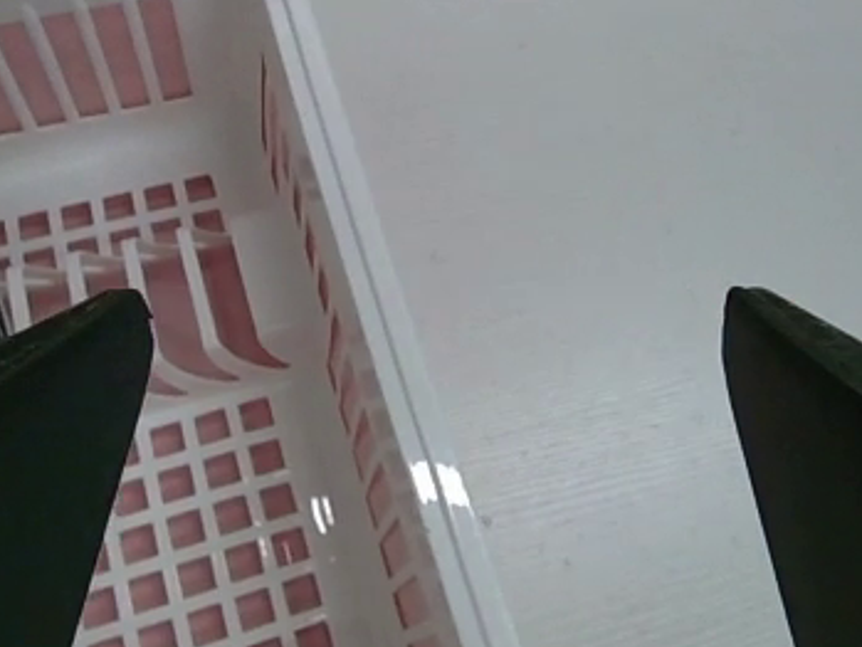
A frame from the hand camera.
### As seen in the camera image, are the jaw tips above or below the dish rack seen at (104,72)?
Below

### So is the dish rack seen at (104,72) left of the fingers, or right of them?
Left

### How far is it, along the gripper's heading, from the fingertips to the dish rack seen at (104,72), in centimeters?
24.2 centimeters

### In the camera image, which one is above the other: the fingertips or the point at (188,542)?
The fingertips

